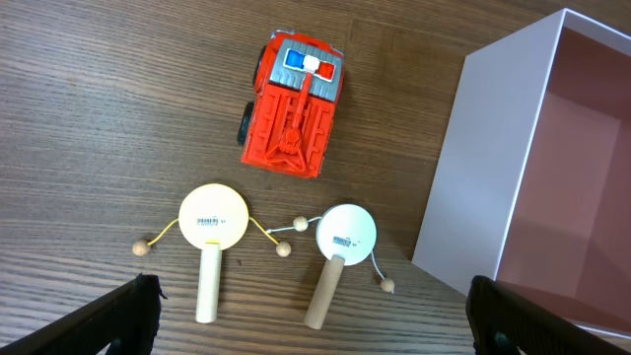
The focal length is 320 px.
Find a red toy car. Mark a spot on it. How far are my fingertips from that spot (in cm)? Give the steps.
Where the fingertips would meet: at (312, 291), depth ≈ 9.5 cm
Red toy car: at (286, 127), depth ≈ 18.6 cm
Ahead = object depth - fingertip depth = 18.6 - 9.5 = 9.1 cm
Right of the fingertips ≈ -1.6 cm
Down from the fingertips ≈ -6.3 cm
Total distance = sqrt(ahead^2 + right^2 + down^2) = sqrt(9.1^2 + (-1.6)^2 + (-6.3)^2) = 11.2 cm
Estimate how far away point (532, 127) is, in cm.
19.1
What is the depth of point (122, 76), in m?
0.229
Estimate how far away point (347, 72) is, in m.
0.263
